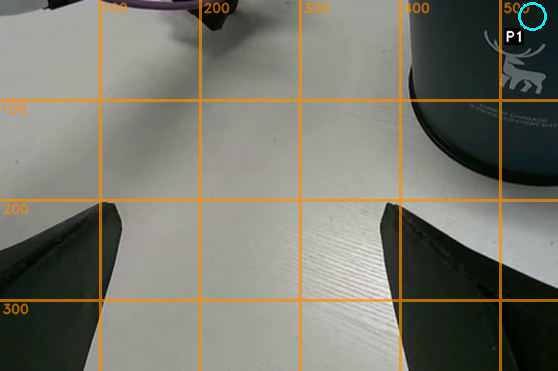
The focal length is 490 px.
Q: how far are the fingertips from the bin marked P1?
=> 22.1 cm
